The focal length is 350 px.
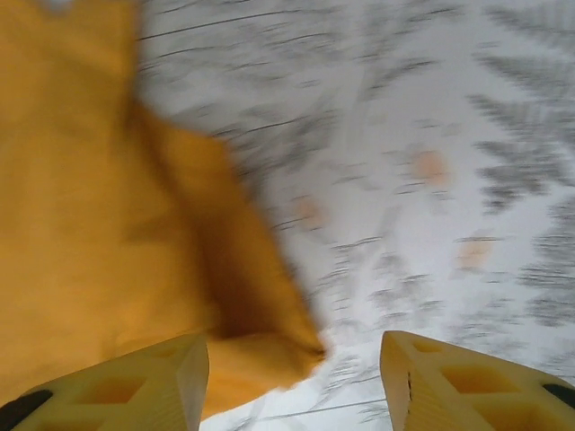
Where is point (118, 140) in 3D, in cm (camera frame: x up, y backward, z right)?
(3.1, -14.6, -7.2)

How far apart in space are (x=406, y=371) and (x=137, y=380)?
5.7 cm

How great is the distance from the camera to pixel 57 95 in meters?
0.148

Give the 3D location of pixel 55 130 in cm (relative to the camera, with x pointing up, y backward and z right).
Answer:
(3.6, -14.6, -9.9)

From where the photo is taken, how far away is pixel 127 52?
0.501 feet

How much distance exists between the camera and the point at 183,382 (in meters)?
0.075

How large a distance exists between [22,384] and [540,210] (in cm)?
24.1

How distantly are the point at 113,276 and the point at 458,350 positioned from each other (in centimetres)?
12.9

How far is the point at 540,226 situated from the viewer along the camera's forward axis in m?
0.156

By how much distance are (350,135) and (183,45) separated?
0.084 meters

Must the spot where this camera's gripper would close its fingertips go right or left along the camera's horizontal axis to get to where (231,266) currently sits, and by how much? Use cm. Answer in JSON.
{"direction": "left", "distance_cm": 2.7}

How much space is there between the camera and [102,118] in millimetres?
147

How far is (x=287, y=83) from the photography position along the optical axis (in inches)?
6.07

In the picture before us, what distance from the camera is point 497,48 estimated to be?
151 millimetres

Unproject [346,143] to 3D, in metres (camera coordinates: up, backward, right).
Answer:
(0.032, -0.156, 0.025)

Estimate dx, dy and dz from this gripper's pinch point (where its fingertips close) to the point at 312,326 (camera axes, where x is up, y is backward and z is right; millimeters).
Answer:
(-16, -68, 9)

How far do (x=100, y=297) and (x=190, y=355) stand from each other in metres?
0.086

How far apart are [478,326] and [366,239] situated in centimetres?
6.6

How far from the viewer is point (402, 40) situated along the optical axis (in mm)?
152

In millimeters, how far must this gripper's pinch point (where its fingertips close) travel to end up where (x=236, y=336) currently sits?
66

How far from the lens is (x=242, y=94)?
15.5 centimetres

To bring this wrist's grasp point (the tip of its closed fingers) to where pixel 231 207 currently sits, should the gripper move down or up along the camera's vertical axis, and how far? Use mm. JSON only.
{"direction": "up", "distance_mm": 39}
